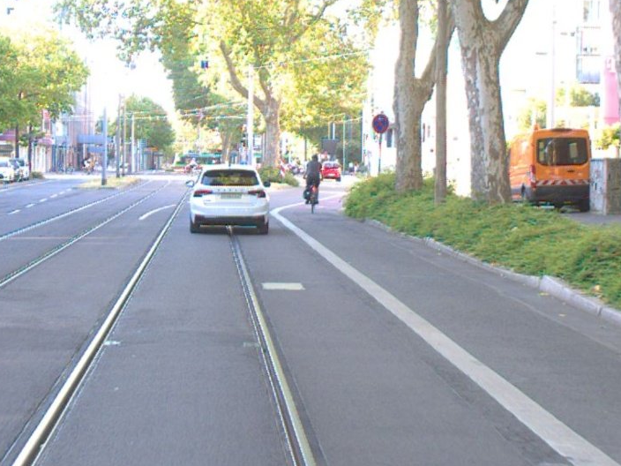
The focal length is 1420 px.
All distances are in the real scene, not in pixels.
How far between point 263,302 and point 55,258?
6856 mm

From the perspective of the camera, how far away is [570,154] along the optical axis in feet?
145

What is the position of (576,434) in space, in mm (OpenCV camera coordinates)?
(1527, 1103, 8369)

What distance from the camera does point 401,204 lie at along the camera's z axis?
1371 inches

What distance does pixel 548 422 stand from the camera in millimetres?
8718

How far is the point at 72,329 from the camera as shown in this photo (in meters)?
12.7

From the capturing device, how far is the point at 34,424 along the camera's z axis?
27.0 feet

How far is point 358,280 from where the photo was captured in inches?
728

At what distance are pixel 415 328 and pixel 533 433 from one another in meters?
4.84

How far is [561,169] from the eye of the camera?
44195 mm

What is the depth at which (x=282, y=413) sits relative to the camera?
877 cm

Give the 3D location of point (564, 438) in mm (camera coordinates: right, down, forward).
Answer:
(1447, 1113, 8302)

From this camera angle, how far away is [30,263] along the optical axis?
20488mm

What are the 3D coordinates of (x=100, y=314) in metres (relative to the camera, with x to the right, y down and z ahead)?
(-2.06, 0.76, 13.90)

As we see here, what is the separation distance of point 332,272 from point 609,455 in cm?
1209
